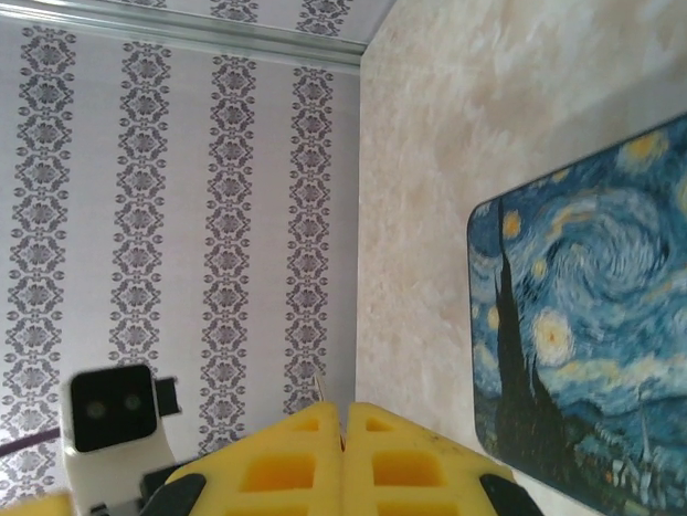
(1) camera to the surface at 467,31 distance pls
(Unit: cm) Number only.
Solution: 39
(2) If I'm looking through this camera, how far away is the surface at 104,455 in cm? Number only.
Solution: 22
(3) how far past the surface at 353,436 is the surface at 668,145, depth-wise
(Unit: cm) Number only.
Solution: 6
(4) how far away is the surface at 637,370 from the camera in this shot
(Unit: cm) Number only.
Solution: 14
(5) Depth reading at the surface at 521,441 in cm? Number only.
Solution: 19
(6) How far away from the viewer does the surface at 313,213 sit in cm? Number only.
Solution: 74
